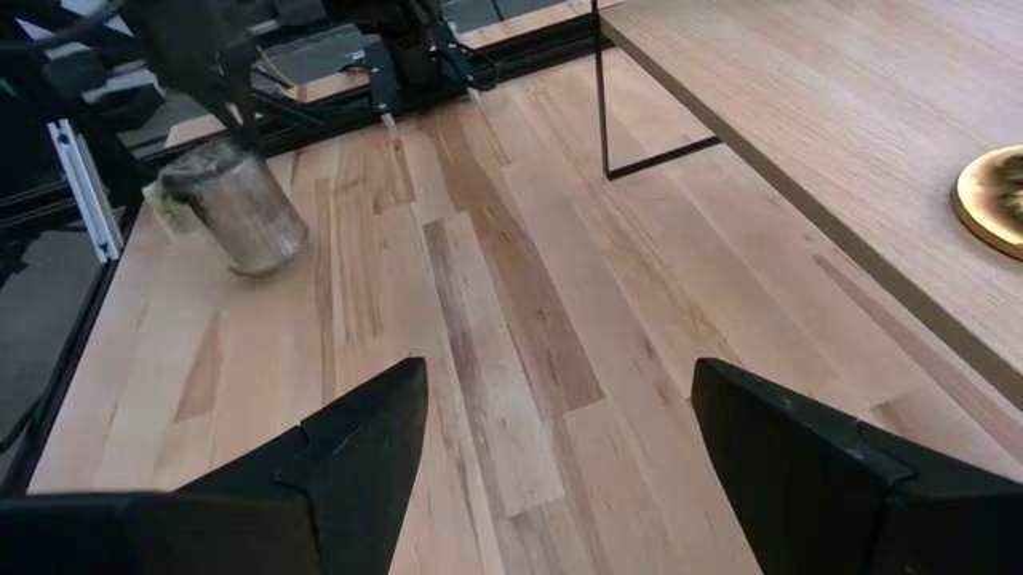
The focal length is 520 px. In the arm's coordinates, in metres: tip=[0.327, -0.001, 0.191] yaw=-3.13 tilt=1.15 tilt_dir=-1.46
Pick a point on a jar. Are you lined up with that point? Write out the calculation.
Jar: at (237, 208)
Where the gripper would land if it went straight down: below the image
Offset right in the image ≈ -0.289 m
Offset up in the image ≈ 0.297 m
Image right, in the arm's axes = (cos(yaw), sin(yaw)) = (cos(-3.13), sin(-3.13)) = (-1.000, -0.012)
Image up, in the arm's axes = (-sin(yaw), cos(yaw)) = (0.012, -1.000)
Move = offset right × image right + offset up × image up = -0.289 × (-1.000, -0.012) + 0.297 × (0.012, -1.000) = (0.293, -0.294) m
New position = tip + move = (0.327, -0.001) + (0.293, -0.294) = (0.620, -0.295) m
Length of the move = √(0.293² + (-0.294)²) = 0.415 m
Lined up (within 0.02 m)? 0.415 ≥ 0.02, so no
